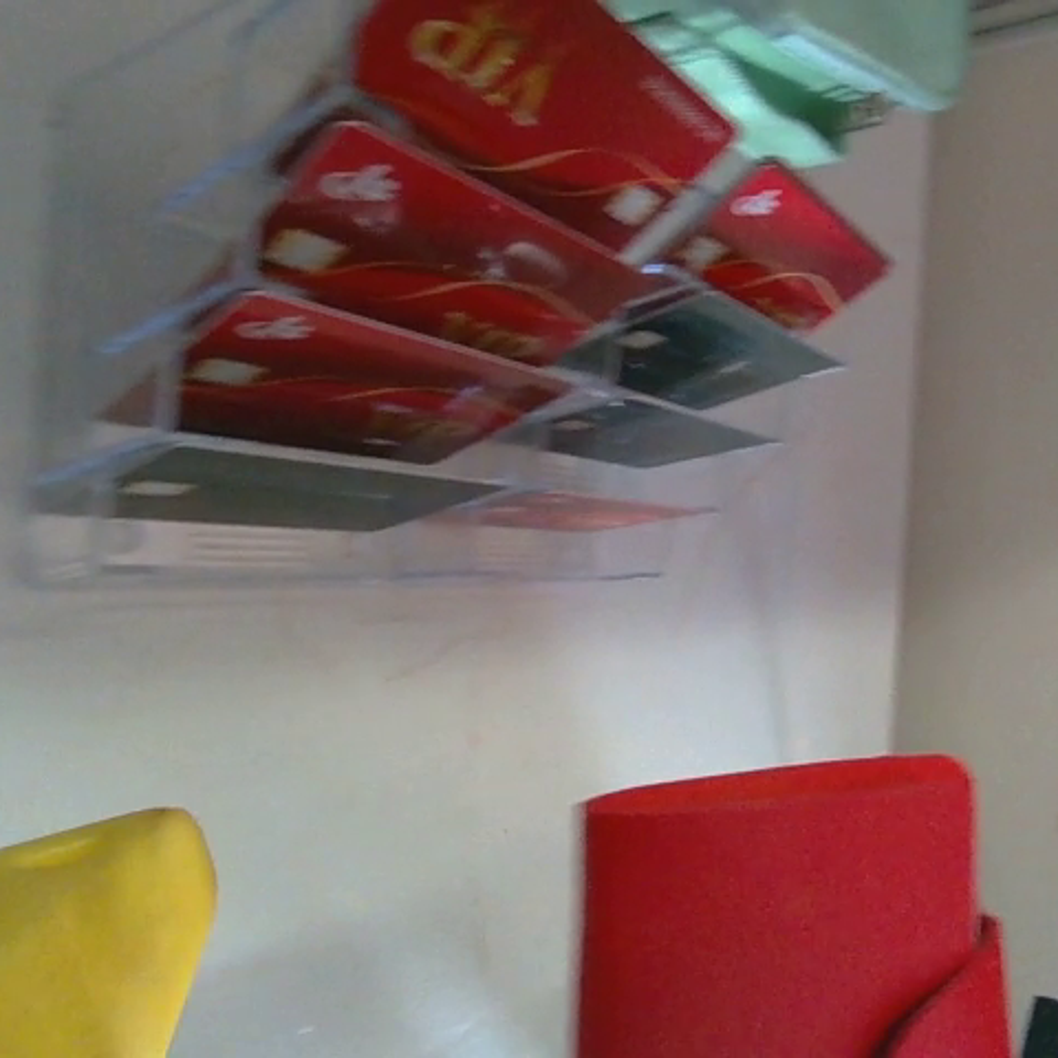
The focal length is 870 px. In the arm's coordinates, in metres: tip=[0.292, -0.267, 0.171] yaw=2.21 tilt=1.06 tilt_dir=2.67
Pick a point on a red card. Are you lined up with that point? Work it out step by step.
Red card: at (538, 93)
Where the gripper would land if lowered vertically: (14, 686)
Error right in the picture ≈ 0.047 m
Error up in the picture ≈ 0.110 m
Picture right, in the arm's axes = (cos(yaw), sin(yaw)) = (cos(2.21), sin(2.21)) = (-0.597, 0.803)
Picture up, in the arm's axes = (-sin(yaw), cos(yaw)) = (-0.803, -0.597)
Move = error right × picture right + error up × picture up = 0.047 × (-0.597, 0.803) + 0.110 × (-0.803, -0.597) = (-0.116, -0.028) m
New position = tip + move = (0.292, -0.267) + (-0.116, -0.028) = (0.176, -0.295) m
Distance to move = √((-0.116)² + (-0.028)²) = 0.119 m
Lined up (within 0.02 m)? 0.119 ≥ 0.02, so no
